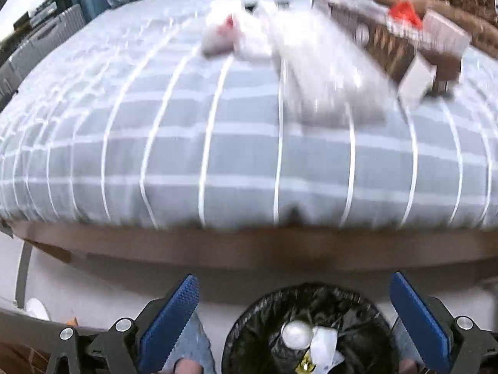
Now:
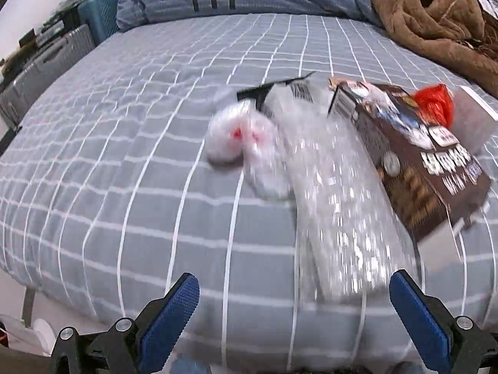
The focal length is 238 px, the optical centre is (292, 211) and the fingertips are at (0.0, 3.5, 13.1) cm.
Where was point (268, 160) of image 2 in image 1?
[256, 36]
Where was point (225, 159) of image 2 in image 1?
[218, 47]
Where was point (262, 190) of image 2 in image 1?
[249, 56]
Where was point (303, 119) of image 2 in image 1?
[287, 17]
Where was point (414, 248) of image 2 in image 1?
[395, 89]
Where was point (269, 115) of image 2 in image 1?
[257, 18]
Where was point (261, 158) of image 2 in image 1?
[249, 35]
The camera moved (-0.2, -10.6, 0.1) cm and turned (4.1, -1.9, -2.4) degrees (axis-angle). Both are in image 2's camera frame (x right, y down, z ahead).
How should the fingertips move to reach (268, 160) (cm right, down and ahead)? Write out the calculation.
In image 1: (256, 36)
Lens distortion: too large to triangulate
Depth ≈ 17.9 cm
Right of the camera ≈ -1.8 cm
Down from the camera ≈ -4.0 cm
Offset = (right, down, depth) - fingertips = (-1.8, -4.0, 17.9) - (0.0, 3.5, 13.1) = (-1.8, -7.5, 4.8) cm
Is that point where the fingertips would close? no
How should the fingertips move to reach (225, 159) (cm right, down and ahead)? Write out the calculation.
In image 1: (218, 47)
Lens distortion: too large to triangulate
Depth ≈ 19.6 cm
Right of the camera ≈ -5.8 cm
Down from the camera ≈ -4.5 cm
Offset = (right, down, depth) - fingertips = (-5.8, -4.5, 19.6) - (0.0, 3.5, 13.1) = (-5.8, -8.0, 6.5) cm
Is that point where the fingertips would close? no
